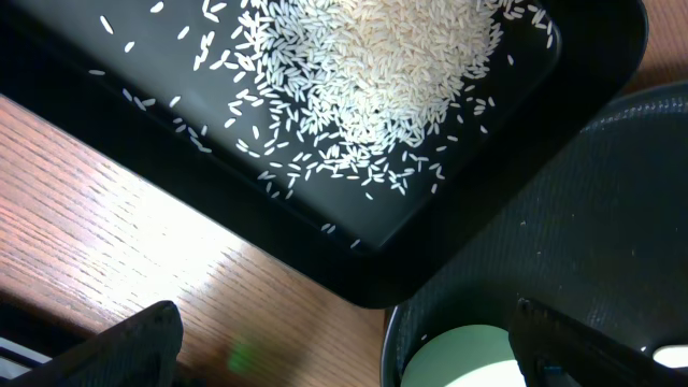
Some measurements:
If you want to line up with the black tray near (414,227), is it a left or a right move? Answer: right
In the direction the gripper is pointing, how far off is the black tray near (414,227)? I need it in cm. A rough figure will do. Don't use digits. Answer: eleven centimetres
